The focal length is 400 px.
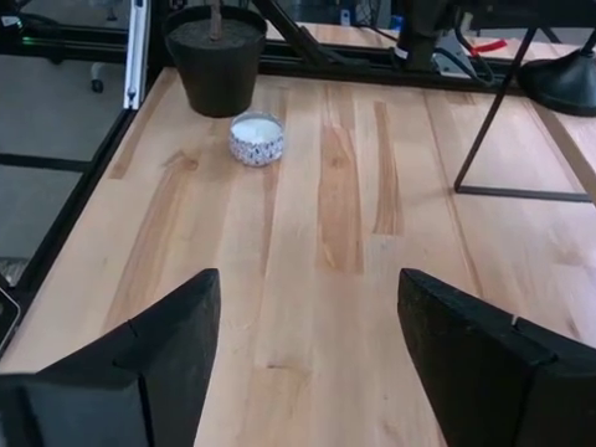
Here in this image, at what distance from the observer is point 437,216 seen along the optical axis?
41.8cm

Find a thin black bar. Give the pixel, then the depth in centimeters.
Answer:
(487, 124), 38.2 centimeters

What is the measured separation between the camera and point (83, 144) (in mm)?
1714

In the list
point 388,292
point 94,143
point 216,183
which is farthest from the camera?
point 94,143

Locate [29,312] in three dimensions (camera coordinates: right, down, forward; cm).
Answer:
(-21.5, 7.1, 31.2)

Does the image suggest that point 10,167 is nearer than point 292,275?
No

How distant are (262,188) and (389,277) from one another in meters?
0.16

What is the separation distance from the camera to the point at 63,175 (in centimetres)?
157.7

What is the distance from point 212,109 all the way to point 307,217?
19.5 centimetres

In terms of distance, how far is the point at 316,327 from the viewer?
12.87 inches

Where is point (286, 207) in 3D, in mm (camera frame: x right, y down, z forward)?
(-12, -16, 410)

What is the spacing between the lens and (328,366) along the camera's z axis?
30.6cm

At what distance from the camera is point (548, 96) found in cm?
30.3

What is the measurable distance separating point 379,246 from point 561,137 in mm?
167

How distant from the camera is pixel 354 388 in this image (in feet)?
0.97

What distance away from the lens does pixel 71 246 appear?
0.36 m

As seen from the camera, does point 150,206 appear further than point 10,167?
No

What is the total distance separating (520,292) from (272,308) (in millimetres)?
219

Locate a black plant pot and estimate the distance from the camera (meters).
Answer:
(216, 56), 0.429 meters
